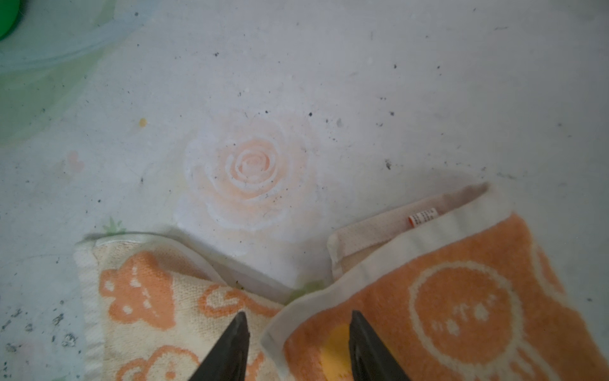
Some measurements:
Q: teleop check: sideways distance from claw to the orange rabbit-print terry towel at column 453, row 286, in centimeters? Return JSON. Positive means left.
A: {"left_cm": -7.8}
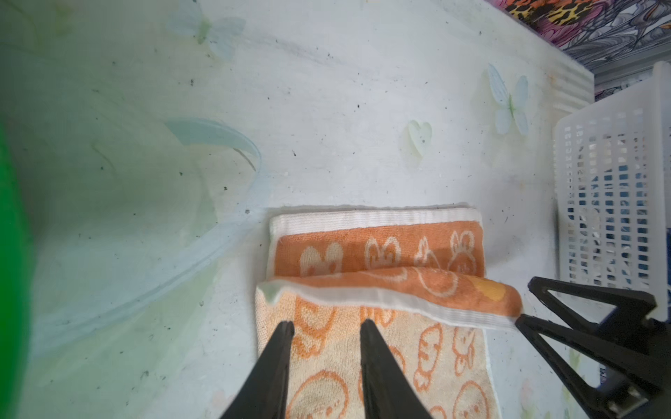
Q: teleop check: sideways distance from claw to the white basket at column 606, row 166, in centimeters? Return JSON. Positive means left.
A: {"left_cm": -37.9}
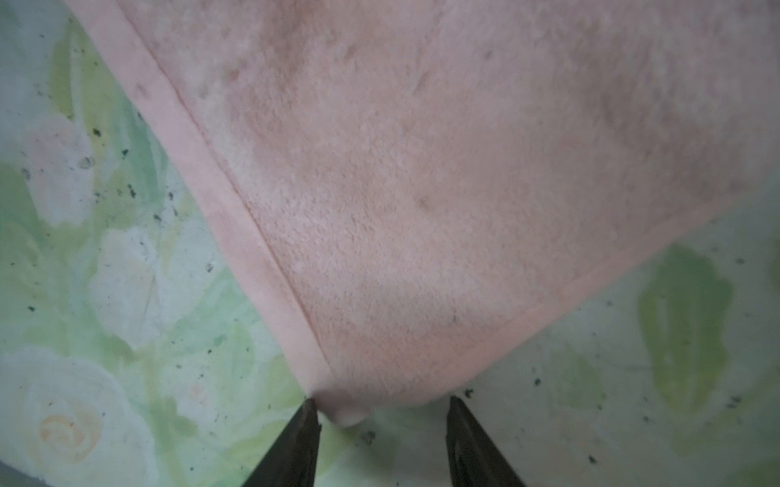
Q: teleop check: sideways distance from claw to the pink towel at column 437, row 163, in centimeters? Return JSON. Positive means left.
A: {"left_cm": -2.0}
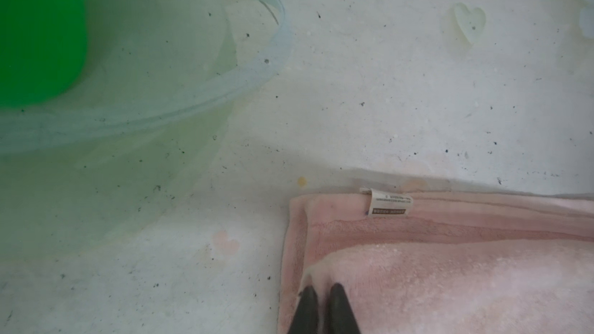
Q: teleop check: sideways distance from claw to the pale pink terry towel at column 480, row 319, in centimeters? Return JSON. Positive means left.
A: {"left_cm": -11.2}
